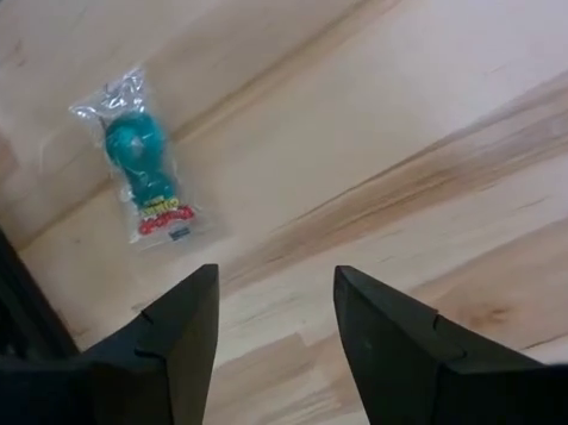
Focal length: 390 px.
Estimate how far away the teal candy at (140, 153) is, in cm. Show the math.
Real size ≈ 3.8 cm
Edges: (122, 116), (161, 195)
Size in pixels = √((161 - 122)² + (195 - 116)²) = 88 px
Distance = focal length × real size / size in pixels = 390 × 3.8 / 88 = 16.8 cm
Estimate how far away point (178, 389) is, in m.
0.064
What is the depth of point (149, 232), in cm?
17.6
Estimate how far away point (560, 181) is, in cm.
12.7
